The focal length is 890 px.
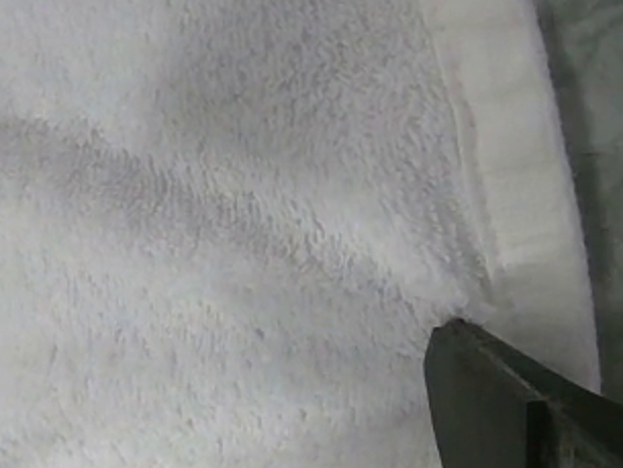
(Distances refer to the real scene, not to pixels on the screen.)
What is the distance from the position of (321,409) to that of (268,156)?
0.167 feet

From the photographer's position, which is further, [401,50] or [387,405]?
[387,405]

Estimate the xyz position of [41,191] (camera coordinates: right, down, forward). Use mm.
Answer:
(-60, -10, 194)

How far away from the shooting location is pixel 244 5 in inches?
6.04

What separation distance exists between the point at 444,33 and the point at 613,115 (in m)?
0.028

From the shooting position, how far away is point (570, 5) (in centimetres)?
12.7

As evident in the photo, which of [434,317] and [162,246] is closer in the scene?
[434,317]

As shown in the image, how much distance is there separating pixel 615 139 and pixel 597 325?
0.096 feet

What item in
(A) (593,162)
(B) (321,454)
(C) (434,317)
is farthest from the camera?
(B) (321,454)

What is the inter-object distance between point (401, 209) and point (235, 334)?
48mm

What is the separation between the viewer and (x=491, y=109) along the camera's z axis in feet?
0.452

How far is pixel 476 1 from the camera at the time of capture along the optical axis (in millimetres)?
133

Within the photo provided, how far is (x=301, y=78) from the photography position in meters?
0.152

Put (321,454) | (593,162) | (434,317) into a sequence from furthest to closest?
(321,454), (434,317), (593,162)

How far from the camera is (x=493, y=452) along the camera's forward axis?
11.4 cm

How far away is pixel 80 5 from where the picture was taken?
17.2cm

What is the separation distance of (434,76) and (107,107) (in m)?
0.070

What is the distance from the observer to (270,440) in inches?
7.21

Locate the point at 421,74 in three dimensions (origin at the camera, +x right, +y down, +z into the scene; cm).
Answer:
(1.7, -2.5, 14.2)

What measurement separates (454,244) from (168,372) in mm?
76

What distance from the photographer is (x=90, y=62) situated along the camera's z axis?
175mm

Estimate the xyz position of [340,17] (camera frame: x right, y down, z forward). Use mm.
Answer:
(4, -35, 146)
